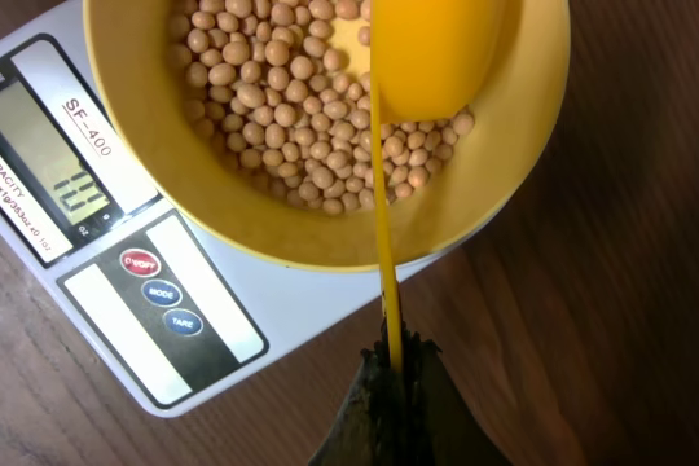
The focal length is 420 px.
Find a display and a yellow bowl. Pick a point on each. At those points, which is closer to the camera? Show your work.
Display: pixel (16, 114), depth ≈ 14.9 cm
Yellow bowl: pixel (251, 219), depth ≈ 12.0 cm
Depths: 12.0 < 14.9
Answer: yellow bowl
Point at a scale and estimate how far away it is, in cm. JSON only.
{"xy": [188, 311], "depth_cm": 16.7}
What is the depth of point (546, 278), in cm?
21.5
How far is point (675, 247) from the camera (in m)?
0.226
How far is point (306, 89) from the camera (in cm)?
14.4
